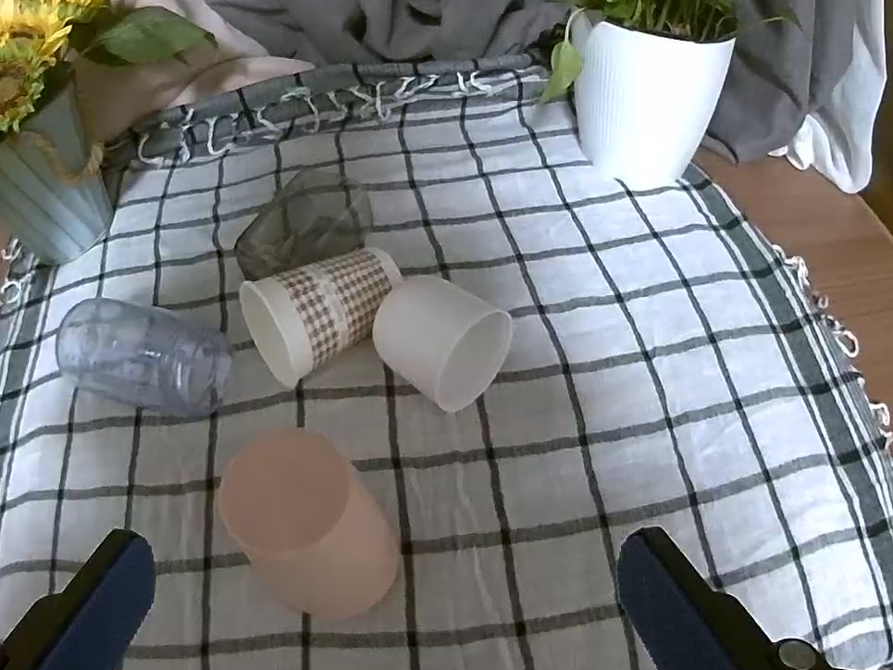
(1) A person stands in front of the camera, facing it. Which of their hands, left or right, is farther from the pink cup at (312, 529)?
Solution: Left
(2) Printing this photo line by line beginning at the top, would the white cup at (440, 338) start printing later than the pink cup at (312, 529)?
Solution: No
